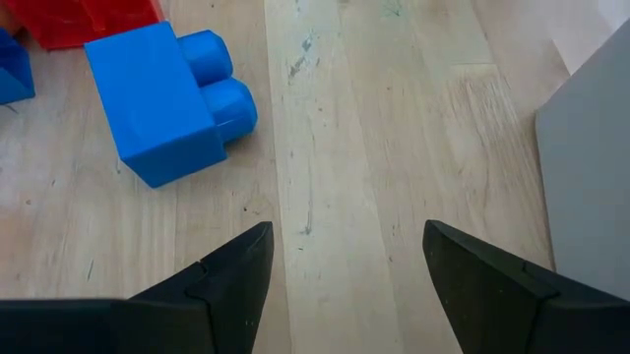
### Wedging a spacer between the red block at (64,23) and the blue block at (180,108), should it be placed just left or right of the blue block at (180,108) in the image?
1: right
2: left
2

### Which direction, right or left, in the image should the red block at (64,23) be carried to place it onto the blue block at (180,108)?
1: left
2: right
2

